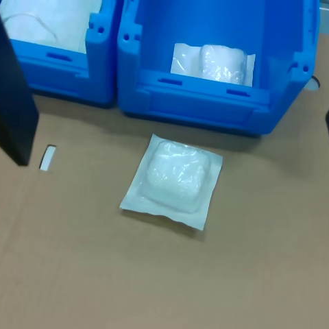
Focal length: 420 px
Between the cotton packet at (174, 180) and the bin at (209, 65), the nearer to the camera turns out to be the cotton packet.
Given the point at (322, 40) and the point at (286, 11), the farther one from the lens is the point at (322, 40).
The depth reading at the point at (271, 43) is 17 in.
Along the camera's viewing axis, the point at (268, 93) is 14 in out.
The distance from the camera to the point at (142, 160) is 15 in.
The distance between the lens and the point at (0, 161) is 15 in.
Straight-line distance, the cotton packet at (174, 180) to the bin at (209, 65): 5 in.
